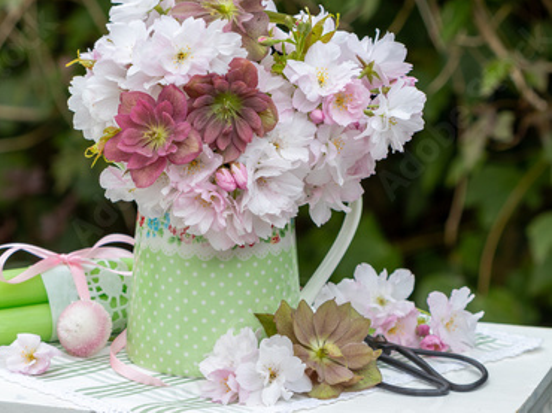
* **the green polka dot pitcher at 211,289 end-to-end length:** 14.4 centimeters
* **distance camera to the green polka dot pitcher at 211,289:** 85.5 centimeters
